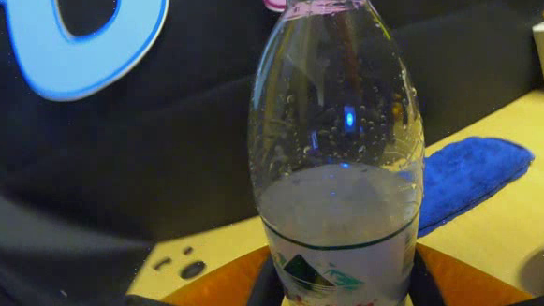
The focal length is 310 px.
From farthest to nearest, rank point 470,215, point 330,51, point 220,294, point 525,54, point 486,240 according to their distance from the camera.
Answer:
point 525,54
point 470,215
point 486,240
point 220,294
point 330,51

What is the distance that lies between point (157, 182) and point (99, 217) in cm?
17.8

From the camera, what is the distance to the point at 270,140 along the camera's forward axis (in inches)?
3.66

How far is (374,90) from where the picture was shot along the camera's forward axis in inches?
3.18

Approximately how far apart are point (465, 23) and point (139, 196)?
0.630m

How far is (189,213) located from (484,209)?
1.453 ft

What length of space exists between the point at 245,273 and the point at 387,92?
0.335 feet

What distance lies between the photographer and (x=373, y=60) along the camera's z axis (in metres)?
0.080

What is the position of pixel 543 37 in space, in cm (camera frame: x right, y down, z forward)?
(51.7, -24.0, 36.9)

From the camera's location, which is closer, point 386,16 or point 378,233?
point 378,233

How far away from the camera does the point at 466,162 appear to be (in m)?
0.337

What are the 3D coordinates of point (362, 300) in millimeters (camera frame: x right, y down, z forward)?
(30, 66, 100)

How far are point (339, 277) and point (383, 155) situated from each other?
0.165 ft

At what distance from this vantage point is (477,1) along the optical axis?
349 mm

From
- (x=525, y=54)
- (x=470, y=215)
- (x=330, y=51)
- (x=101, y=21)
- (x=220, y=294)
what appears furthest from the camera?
(x=525, y=54)

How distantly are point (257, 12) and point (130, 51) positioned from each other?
0.181 meters

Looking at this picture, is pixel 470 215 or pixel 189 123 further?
pixel 189 123

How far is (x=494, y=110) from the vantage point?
456 millimetres

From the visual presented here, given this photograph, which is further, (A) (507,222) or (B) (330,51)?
(A) (507,222)

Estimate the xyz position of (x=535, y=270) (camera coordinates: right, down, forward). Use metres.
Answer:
(0.212, 0.133, 0.170)

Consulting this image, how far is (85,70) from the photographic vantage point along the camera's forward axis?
0.356 m

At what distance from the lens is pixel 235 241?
46.6 centimetres

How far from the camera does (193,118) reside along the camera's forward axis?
0.415m
